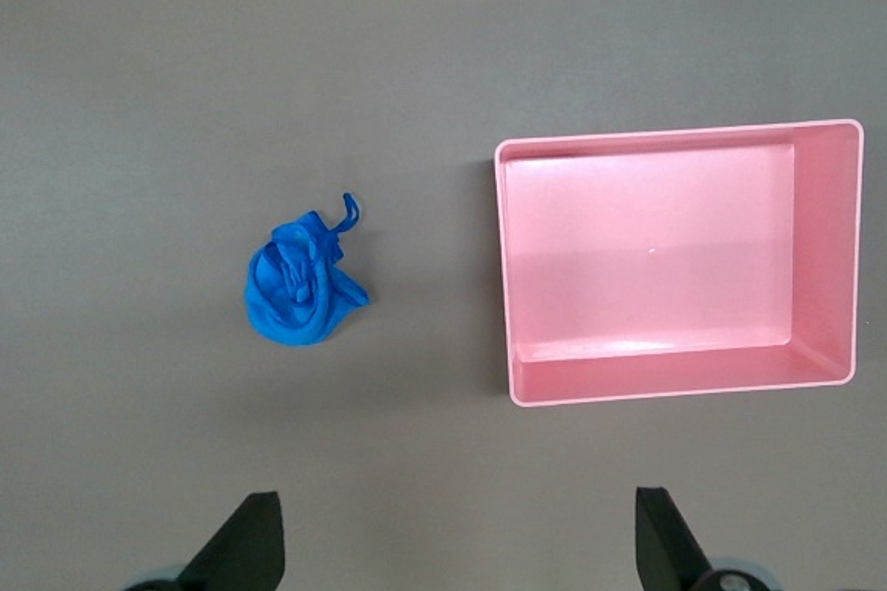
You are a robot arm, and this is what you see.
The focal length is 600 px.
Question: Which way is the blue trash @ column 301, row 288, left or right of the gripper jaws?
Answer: Looks like left.

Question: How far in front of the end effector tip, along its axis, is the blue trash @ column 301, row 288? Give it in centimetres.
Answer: 41 centimetres more.

